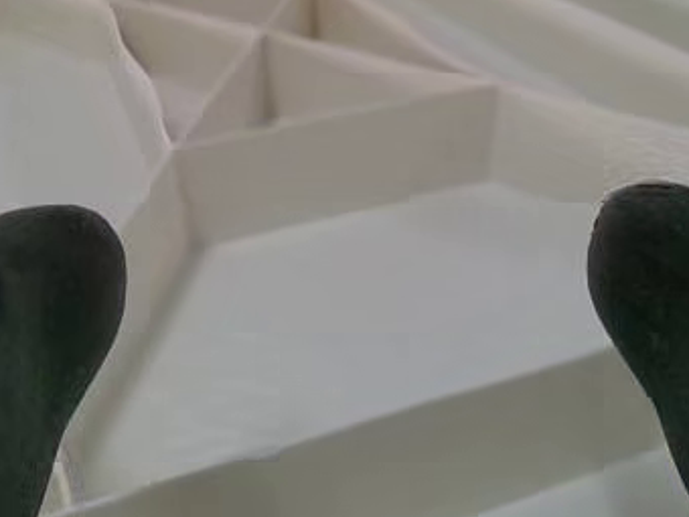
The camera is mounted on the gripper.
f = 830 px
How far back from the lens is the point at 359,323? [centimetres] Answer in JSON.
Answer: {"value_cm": 19}
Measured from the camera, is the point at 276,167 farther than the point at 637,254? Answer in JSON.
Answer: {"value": true}
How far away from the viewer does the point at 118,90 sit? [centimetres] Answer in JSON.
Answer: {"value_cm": 30}
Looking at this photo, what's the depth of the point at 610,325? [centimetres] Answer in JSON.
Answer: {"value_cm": 10}
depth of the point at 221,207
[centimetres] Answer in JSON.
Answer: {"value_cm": 23}
